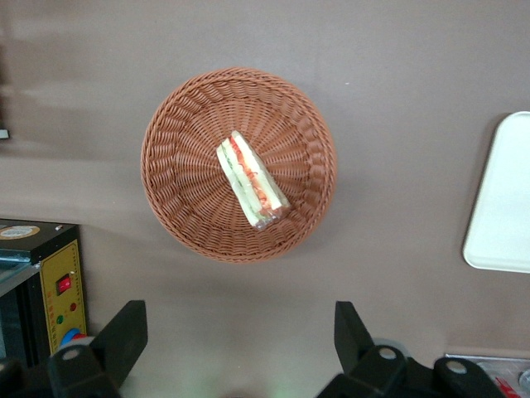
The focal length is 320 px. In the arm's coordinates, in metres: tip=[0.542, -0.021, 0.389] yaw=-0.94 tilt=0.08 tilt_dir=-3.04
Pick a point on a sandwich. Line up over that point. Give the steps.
Sandwich: at (252, 180)
Spot straight below the gripper: (264, 195)
Gap right in the picture ≈ -0.017 m
Gap up in the picture ≈ 0.017 m
Picture right, in the arm's axes = (cos(yaw), sin(yaw)) = (cos(-0.94), sin(-0.94)) = (0.590, -0.808)
Picture up, in the arm's axes = (-sin(yaw), cos(yaw)) = (0.808, 0.590)
Move = gap right * picture right + gap up * picture up = -0.017 * (0.590, -0.808) + 0.017 * (0.808, 0.590) = (0.004, 0.024) m
Goal = tip + move = (0.542, -0.021) + (0.004, 0.024) = (0.546, 0.003) m
Distance to move = sqrt(0.004^2 + 0.024^2) = 0.024 m
Already lined up (within 0.02 m)? 0.024 >= 0.02, so no
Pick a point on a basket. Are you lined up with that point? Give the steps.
Basket: at (182, 157)
Spot straight below the gripper: (264, 195)
Gap right in the picture ≈ -0.136 m
Gap up in the picture ≈ 0.042 m
Picture right, in the arm's axes = (cos(yaw), sin(yaw)) = (cos(-0.94), sin(-0.94)) = (0.590, -0.808)
Picture up, in the arm's axes = (-sin(yaw), cos(yaw)) = (0.808, 0.590)
Move = gap right * picture right + gap up * picture up = -0.136 * (0.590, -0.808) + 0.042 * (0.808, 0.590) = (-0.046, 0.135) m
Goal = tip + move = (0.542, -0.021) + (-0.046, 0.135) = (0.496, 0.114) m
Distance to move = sqrt((-0.046)^2 + 0.135^2) = 0.143 m
Lined up (within 0.02 m)? 0.143 >= 0.02, so no
